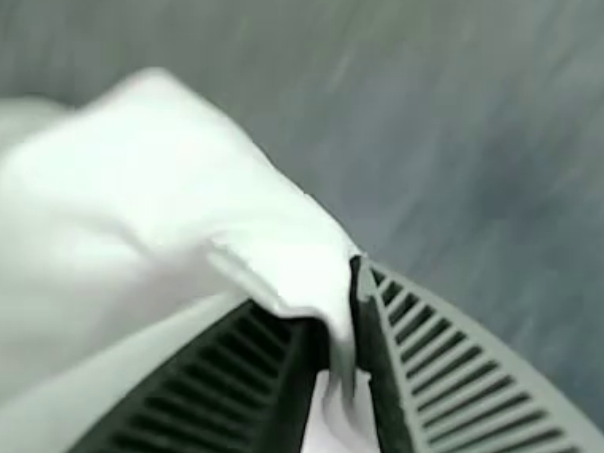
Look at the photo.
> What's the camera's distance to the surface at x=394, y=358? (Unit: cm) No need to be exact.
10 centimetres
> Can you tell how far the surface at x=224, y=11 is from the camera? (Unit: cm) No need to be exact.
29 centimetres
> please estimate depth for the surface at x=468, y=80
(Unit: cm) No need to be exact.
27 centimetres
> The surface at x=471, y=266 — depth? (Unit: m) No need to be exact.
0.25 metres
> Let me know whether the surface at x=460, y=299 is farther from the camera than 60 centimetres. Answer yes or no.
No
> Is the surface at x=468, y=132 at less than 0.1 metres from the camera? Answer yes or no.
No
